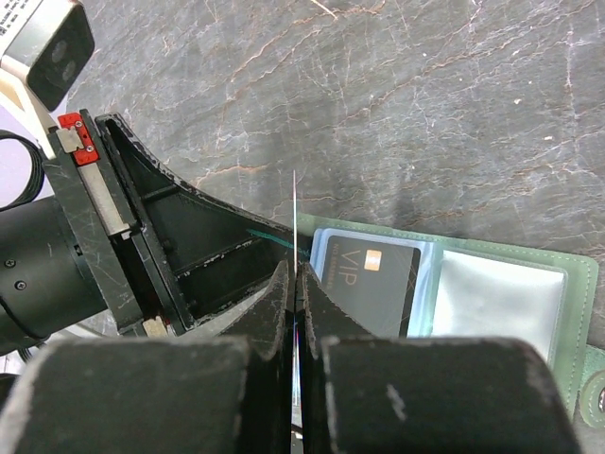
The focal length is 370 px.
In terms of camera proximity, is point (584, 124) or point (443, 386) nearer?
point (443, 386)

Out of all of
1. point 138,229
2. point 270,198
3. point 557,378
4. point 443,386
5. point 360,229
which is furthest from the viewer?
point 270,198

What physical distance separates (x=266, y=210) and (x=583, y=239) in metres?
0.197

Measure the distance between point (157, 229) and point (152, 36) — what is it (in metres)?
0.312

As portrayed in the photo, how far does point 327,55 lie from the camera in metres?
0.266

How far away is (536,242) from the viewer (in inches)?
7.42

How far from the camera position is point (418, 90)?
228mm

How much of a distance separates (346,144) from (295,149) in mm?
42

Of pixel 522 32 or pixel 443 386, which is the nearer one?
pixel 443 386

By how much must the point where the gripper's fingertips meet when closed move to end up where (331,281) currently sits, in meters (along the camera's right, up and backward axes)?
(0.021, -0.015, -0.078)

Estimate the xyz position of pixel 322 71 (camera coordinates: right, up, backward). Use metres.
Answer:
(0.016, 0.114, -0.267)

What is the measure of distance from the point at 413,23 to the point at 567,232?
0.506ft

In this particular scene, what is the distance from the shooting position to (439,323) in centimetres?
21.1

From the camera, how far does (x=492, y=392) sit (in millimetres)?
31

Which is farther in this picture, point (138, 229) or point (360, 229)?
point (360, 229)

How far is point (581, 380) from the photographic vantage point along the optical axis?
174mm

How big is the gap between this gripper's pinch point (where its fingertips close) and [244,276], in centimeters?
4.7

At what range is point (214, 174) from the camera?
1.051ft

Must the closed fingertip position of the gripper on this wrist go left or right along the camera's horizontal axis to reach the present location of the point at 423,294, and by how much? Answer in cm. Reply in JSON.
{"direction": "right", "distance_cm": 6.9}

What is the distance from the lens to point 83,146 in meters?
0.142

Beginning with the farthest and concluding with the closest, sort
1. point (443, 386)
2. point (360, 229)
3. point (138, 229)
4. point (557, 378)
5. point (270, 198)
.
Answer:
point (270, 198), point (360, 229), point (557, 378), point (138, 229), point (443, 386)

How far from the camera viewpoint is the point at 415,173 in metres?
0.225

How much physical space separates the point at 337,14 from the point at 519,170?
0.167 m

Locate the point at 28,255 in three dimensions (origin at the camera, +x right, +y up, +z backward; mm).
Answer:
(-104, -10, -140)

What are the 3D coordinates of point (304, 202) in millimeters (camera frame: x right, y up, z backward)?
(3, 18, -267)

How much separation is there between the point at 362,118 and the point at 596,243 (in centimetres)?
14.7

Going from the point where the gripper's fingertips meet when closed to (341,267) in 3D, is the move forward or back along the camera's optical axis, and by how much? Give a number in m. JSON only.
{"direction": "forward", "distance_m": 0.076}
